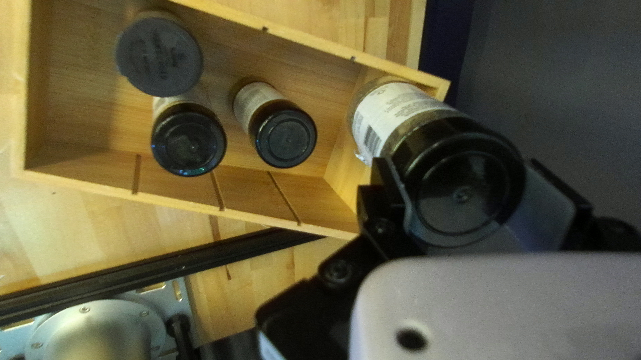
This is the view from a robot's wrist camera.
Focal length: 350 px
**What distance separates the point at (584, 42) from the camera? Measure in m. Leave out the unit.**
0.381

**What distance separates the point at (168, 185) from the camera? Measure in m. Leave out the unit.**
0.276

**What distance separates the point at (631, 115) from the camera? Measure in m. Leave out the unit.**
0.350

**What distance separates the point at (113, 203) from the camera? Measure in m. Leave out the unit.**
0.330

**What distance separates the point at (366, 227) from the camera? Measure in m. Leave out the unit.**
0.123

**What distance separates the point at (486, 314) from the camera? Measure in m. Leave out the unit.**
0.074

